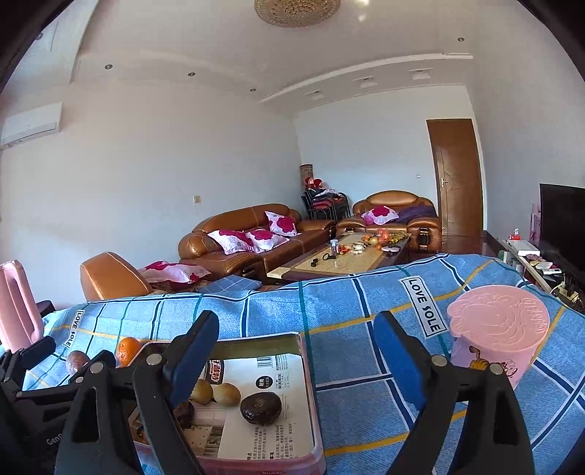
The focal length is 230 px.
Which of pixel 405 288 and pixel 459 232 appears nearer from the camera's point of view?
pixel 405 288

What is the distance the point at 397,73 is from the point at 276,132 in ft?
8.210

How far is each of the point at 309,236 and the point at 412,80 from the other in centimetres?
334.9

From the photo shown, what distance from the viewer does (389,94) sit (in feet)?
10.469

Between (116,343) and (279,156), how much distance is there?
162.50 inches

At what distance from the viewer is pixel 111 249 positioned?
1.711m

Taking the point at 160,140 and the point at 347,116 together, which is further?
the point at 347,116

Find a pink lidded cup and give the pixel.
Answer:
(497,340)

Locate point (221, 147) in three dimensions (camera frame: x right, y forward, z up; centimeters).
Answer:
(-105.8, 285.0, 149.2)

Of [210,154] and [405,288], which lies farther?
[210,154]

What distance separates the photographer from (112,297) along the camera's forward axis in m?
0.802

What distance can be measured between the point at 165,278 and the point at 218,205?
1.808 meters

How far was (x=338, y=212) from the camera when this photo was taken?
391.0 centimetres

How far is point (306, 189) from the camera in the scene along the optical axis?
13.333ft

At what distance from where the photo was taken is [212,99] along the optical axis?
8.503ft

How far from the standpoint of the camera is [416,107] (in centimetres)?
303.9

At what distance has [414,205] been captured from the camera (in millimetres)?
3172

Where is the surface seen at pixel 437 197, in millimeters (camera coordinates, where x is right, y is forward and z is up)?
(2551, 3351, 967)
